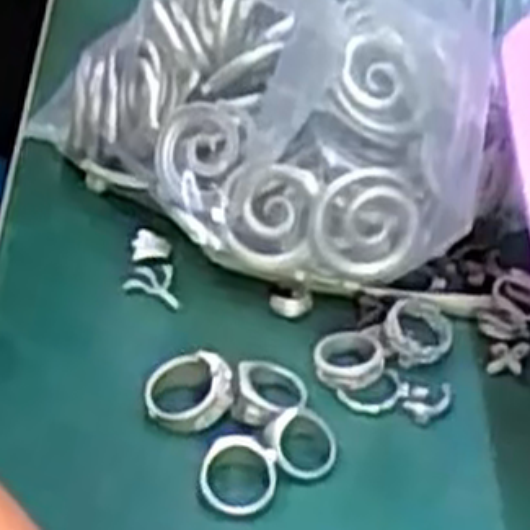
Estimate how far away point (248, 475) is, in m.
0.387
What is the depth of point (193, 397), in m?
0.411
